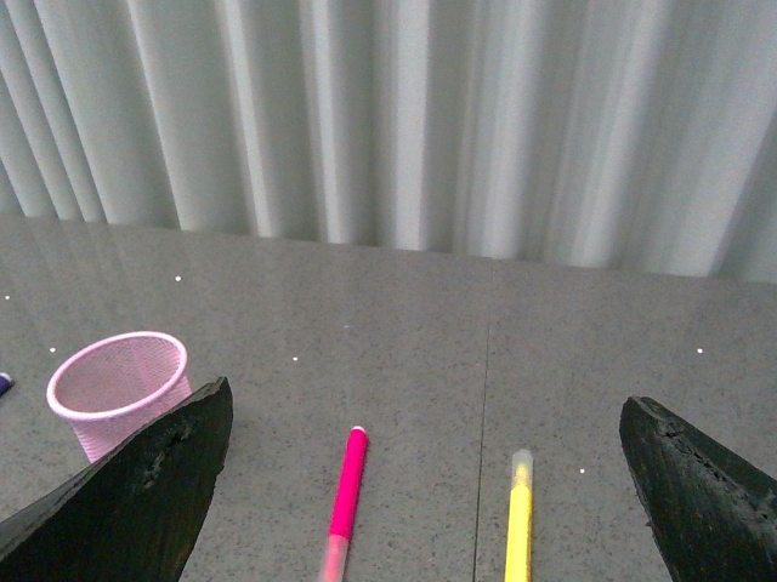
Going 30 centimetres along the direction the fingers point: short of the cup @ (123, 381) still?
no
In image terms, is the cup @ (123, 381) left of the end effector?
yes
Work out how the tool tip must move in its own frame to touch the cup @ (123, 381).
21.1 centimetres left / 17.0 centimetres down / 20.9 centimetres forward
